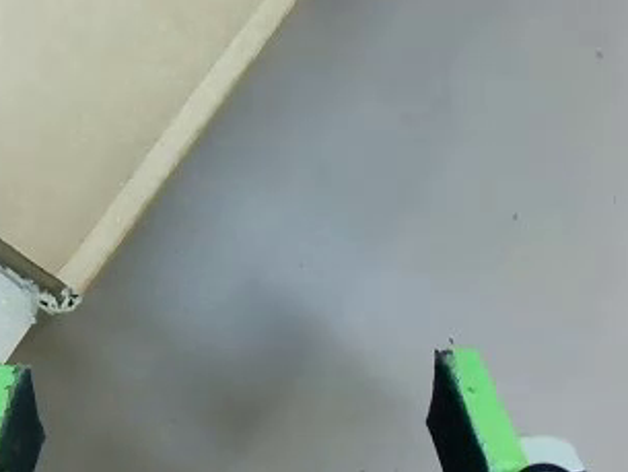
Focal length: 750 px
From the camera's viewpoint, the farther of the spot at (579, 3) and the spot at (243, 3) is the spot at (579, 3).
By my estimate, the spot at (396, 62) is 10.9 inches from the camera.
The camera is separated from the spot at (219, 213) by 10.1 inches.
The camera depth at the spot at (616, 283) is 11.9 inches.
The depth of the spot at (73, 374) is 9.5 inches.
The distance between the camera and the spot at (151, 287) comes out to 9.8 inches.
The segment joining the spot at (396, 62) and the spot at (579, 3) has a length of 3.8 inches.
